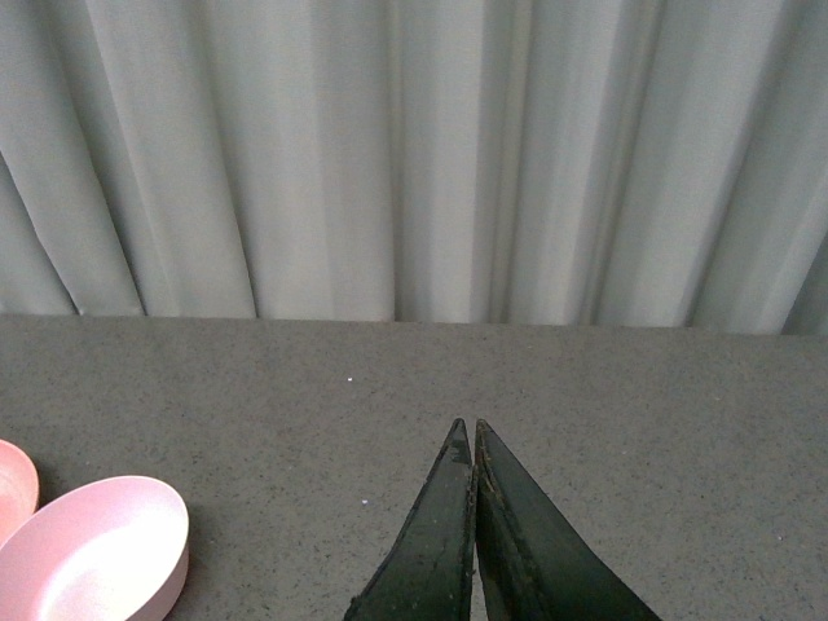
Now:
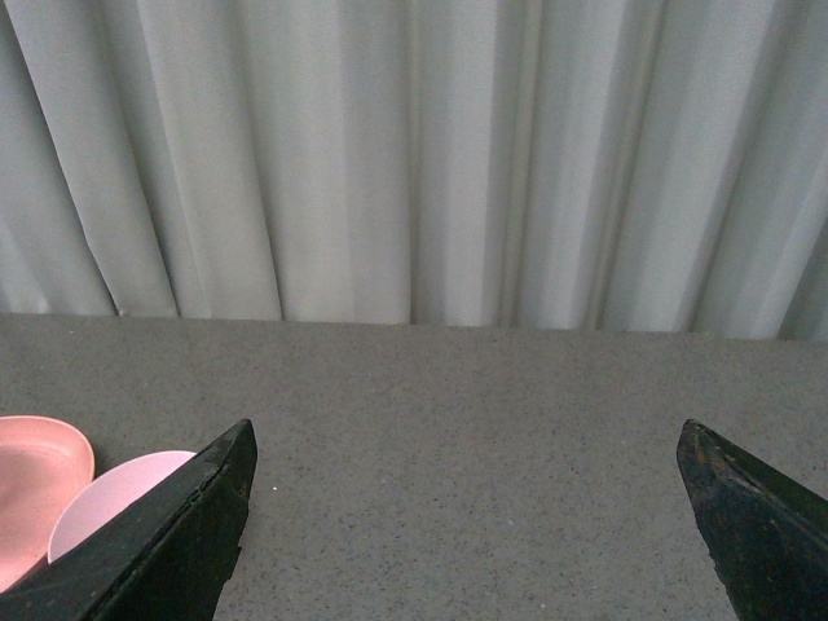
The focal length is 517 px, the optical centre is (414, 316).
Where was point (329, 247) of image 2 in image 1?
[305, 240]
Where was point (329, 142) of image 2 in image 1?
[301, 125]
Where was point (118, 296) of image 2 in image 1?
[77, 294]
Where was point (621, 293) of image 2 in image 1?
[618, 285]
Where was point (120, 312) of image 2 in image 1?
[80, 311]
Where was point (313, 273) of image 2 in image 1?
[289, 268]
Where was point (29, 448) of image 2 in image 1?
out of view
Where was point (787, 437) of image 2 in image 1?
[798, 444]
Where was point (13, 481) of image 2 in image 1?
out of view
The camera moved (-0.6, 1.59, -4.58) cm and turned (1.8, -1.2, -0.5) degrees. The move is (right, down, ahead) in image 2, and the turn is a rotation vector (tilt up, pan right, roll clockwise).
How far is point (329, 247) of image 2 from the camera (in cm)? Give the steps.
Same point in image 1: (305, 240)
Lens distortion: small
Corrected for the turn = (305, 240) rotated by (-1.8, 1.2, 0.5) degrees = (317, 256)
Shift in x = 317 − 329 = -12 px
Pixels from centre = 317 − 414 = -97 px
Depth = (focal length × move right − pixels from centre × move ahead) / shift = (517 × (-0.6) − (-97) × (-4.58)) / (-12) = (-310.2 − 444.26) / (-12) = -754.46 / (-12) = 62.9 cm
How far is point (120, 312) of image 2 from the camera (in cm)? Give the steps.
Same point in image 1: (80, 311)
Lens distortion: small
Corrected for the turn = (80, 311) rotated by (-1.8, 1.2, 0.5) degrees = (95, 324)
Shift in x = 95 − 120 = -25 px
Pixels from centre = 95 − 414 = -319 px
Depth = (focal length × move right − pixels from centre × move ahead) / shift = (517 × (-0.6) − (-319) × (-4.58)) / (-25) = (-310.2 − 1461.02) / (-25) = -1771.22 / (-25) = 70.8 cm
